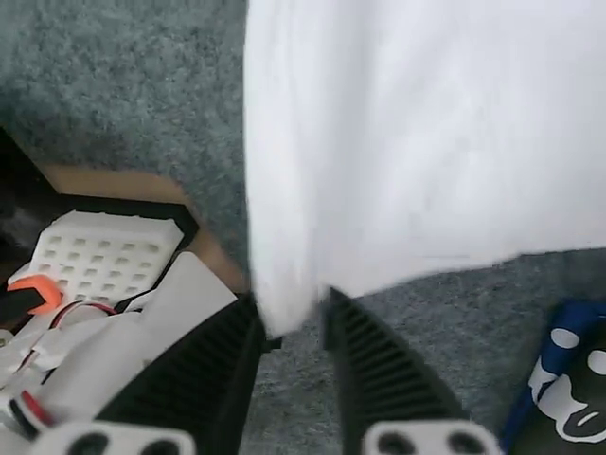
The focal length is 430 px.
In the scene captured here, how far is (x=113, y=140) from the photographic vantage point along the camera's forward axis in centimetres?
17.8

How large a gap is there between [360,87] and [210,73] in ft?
0.189

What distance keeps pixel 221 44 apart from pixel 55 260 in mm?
119

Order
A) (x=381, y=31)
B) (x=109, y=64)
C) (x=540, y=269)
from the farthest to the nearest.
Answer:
1. (x=540, y=269)
2. (x=109, y=64)
3. (x=381, y=31)

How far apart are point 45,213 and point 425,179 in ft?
0.543

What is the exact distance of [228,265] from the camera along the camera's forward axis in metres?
0.202

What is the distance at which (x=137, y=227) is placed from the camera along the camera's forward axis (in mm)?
186

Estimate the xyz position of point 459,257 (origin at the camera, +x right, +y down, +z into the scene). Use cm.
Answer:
(6.2, 1.2, 17.9)

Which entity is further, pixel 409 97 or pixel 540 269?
pixel 540 269

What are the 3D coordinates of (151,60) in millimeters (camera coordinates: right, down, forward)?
(-60, -63, 161)

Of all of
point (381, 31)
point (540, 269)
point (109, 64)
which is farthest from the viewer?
point (540, 269)

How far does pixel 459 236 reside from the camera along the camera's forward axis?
16.8 cm

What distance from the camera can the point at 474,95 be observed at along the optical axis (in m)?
0.155

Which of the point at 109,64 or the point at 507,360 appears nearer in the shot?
the point at 109,64

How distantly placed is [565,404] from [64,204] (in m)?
0.240

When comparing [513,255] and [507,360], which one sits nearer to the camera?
[513,255]

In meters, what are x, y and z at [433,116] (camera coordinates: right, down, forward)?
(0.043, -0.039, 0.151)

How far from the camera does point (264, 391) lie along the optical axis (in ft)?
0.793

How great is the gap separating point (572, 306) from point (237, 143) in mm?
162

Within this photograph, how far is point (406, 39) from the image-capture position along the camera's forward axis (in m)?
0.146

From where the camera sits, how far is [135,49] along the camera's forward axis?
16.0 cm

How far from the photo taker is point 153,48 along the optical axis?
0.159 meters

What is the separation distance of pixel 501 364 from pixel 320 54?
17.4 centimetres
